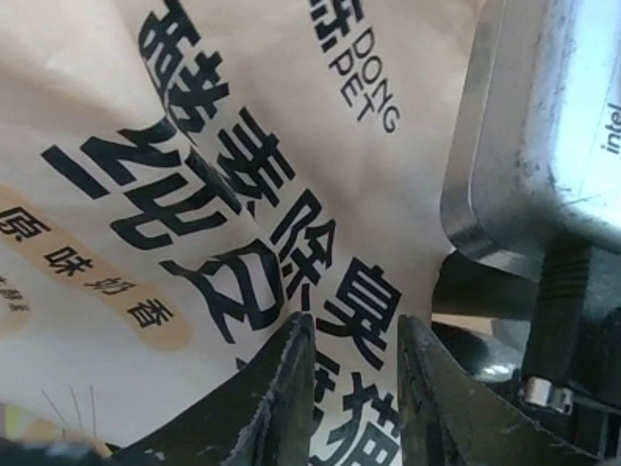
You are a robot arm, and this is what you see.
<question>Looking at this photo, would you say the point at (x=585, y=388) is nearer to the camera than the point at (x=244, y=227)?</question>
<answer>yep</answer>
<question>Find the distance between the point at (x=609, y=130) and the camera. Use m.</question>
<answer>roughly 0.113 m</answer>
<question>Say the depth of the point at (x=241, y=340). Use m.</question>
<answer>roughly 0.151 m</answer>
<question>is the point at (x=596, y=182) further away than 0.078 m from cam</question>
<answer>yep</answer>
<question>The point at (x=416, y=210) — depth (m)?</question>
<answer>roughly 0.167 m</answer>
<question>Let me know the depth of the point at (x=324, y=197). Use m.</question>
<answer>roughly 0.158 m</answer>
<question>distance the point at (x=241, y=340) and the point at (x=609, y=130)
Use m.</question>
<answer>roughly 0.087 m</answer>
